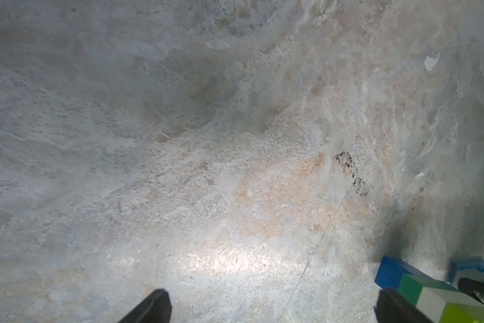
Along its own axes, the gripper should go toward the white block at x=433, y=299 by 13.6 cm to the right and 8.0 cm down.
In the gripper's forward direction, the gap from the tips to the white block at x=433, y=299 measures 5.4 cm.
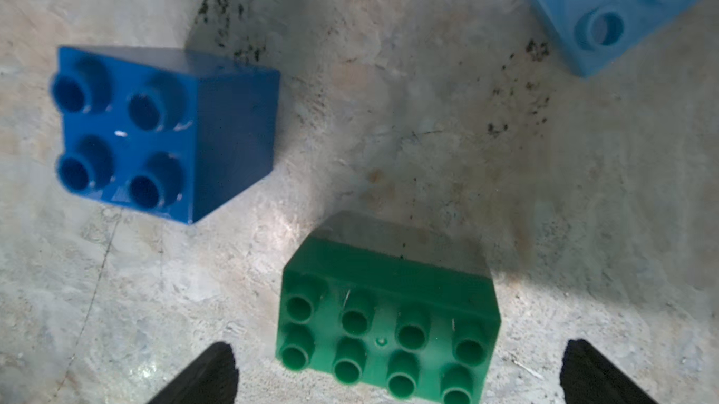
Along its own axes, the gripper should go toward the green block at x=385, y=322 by 0.3 cm to the left and 0.3 cm up.
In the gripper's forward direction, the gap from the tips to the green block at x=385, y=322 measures 0.9 cm.
